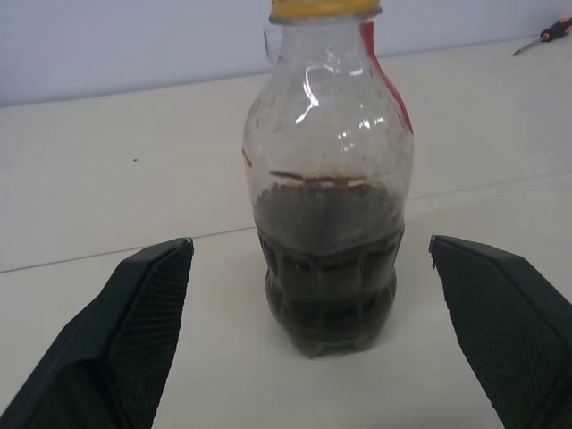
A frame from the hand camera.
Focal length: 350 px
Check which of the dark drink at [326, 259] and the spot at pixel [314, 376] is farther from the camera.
the spot at pixel [314, 376]
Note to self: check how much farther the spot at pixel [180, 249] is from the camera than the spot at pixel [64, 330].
approximately 30 mm
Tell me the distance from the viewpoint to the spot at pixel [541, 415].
approximately 62 mm
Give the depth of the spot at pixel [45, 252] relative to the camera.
approximately 251 mm
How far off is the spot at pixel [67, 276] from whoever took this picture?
approximately 231 mm
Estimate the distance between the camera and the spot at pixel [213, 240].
approximately 244 mm
